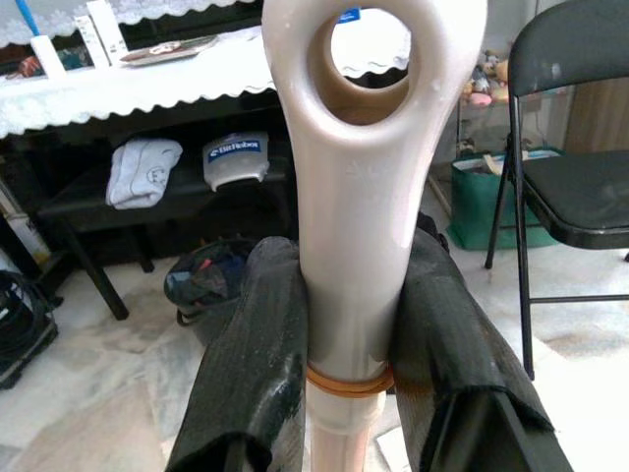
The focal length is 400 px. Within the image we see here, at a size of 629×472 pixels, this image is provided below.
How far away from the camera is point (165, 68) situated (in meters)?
0.917

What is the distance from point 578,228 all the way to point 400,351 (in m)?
0.788

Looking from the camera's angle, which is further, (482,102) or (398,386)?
(482,102)

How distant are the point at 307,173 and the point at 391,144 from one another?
0.015m

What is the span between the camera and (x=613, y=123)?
1207 mm

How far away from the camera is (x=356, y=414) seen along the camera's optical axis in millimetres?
102

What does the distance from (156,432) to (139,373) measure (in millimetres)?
195

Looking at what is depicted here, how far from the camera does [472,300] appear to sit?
6.8 cm

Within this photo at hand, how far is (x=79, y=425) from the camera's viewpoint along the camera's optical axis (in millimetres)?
949

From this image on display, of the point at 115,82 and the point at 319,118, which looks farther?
the point at 115,82

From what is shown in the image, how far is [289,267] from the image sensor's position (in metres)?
0.079

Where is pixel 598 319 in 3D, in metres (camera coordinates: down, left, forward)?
(0.207, -0.688, 0.970)

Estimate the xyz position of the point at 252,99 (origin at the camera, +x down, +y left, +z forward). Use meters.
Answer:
(-0.317, 0.151, 0.943)

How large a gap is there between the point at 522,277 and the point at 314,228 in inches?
35.80

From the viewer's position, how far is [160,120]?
3.197 ft

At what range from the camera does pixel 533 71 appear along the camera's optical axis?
84.2 cm

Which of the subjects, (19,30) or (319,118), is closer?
(319,118)

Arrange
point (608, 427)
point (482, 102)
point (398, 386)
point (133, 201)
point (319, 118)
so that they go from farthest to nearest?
point (482, 102) → point (133, 201) → point (608, 427) → point (398, 386) → point (319, 118)

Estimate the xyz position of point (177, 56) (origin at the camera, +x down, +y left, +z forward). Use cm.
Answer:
(-40.2, 31.4, 90.4)

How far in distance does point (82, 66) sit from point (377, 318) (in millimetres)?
1270

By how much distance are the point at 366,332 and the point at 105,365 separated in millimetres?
1213

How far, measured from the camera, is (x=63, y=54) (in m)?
1.066

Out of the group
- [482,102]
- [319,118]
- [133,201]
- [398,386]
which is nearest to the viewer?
[319,118]
